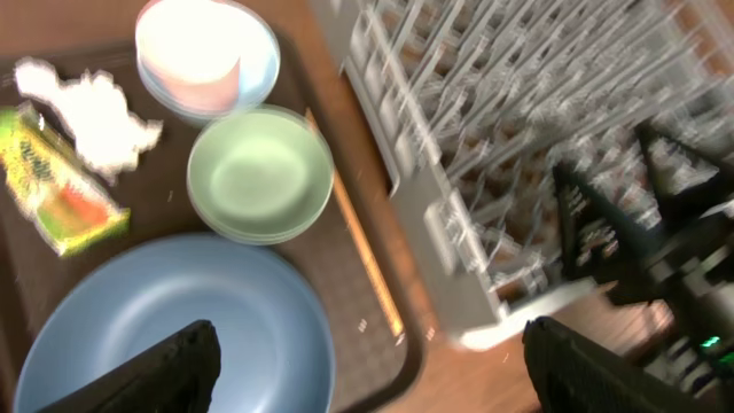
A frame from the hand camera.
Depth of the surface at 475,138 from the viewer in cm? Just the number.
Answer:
43.6
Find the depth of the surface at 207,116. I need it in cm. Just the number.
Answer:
33.1
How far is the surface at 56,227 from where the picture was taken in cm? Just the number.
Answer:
29.5
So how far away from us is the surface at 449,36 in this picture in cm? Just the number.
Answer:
46.5
